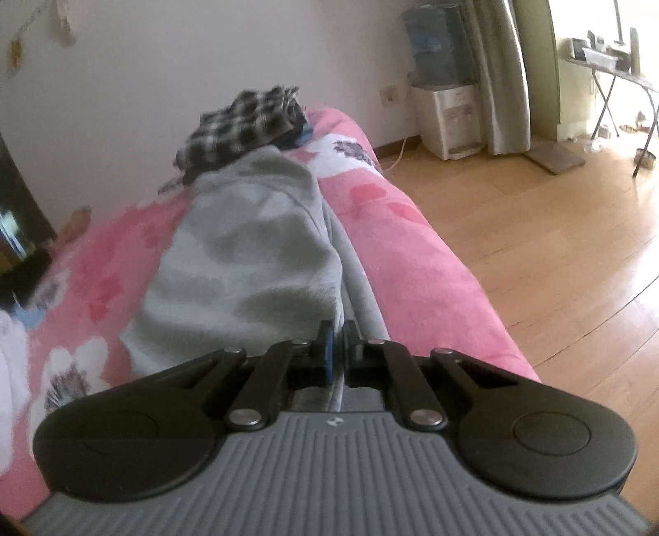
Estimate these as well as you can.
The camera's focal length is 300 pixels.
Prompt: Need depth of the grey garment seen at (247,256) from the camera.
Response: 293mm.

Prompt: In this picture, how far from the camera is the pink bed seen at (412,256)?
Response: 258mm.

Prompt: Find which of the surface at (118,115) and the surface at (351,362) lies farther from the camera.
Response: The surface at (118,115).

Prompt: Estimate the distance from the camera to the surface at (331,132).
Response: 580mm.

Prompt: Camera distance of the surface at (188,57)?
Response: 1075mm.

